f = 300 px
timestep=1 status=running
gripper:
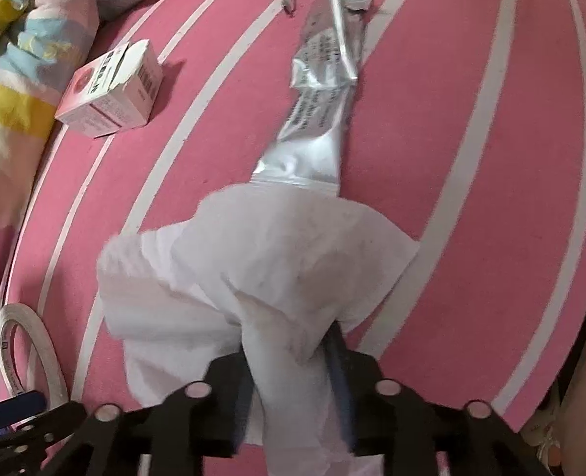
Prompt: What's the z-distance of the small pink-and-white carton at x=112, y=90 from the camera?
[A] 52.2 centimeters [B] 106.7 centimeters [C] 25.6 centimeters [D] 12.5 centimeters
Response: [D]

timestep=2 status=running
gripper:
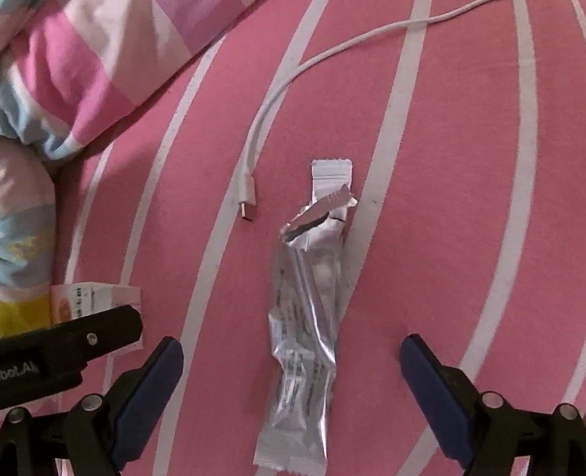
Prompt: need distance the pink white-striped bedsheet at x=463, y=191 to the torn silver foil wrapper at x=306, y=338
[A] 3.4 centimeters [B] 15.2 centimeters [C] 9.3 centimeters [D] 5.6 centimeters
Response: [C]

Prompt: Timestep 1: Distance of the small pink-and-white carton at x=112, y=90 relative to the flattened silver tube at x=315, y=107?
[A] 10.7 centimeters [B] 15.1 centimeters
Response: [A]

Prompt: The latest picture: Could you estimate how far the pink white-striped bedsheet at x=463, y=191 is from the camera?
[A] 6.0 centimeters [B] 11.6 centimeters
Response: [B]

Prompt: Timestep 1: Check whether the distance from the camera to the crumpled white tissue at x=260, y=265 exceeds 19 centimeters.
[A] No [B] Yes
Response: [A]

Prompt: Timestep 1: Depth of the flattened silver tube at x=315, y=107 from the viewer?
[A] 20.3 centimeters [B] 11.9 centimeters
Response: [B]

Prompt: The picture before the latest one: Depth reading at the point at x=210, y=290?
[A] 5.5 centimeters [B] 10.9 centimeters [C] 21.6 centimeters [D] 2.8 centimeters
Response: [B]

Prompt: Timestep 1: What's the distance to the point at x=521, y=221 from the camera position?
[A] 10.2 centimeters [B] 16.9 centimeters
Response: [A]

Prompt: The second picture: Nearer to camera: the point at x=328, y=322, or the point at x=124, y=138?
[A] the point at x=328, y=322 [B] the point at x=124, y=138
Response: [A]

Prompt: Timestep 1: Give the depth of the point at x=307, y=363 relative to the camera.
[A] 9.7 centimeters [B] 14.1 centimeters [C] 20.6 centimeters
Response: [A]

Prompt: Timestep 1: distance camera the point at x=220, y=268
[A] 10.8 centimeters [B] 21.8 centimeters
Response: [A]

